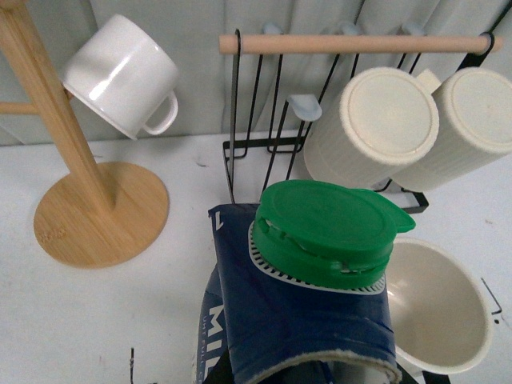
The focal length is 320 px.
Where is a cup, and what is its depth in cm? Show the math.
Location: (122, 75)
Opposite edges: (85, 44), (174, 117)
Size in the image = sqrt((174 - 85)^2 + (117 - 44)^2) = 115 px
True size: about 8.7 cm
Depth = focal length * true size / size in the image = 320 * 8.7 / 115 = 24.2 cm
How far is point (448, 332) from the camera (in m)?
0.234
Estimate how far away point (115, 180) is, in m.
0.338
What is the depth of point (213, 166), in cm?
38.2
